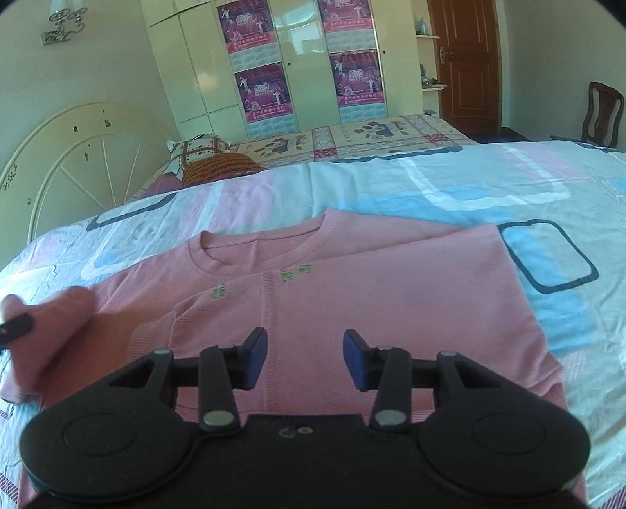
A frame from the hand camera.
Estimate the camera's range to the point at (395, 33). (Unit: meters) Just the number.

1.68

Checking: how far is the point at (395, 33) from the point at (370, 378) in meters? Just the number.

2.57

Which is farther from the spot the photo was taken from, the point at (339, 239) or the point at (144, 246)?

point at (144, 246)

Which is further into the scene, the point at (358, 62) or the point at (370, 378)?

point at (358, 62)

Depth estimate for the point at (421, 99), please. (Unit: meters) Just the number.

2.07

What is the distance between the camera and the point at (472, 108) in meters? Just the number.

2.43

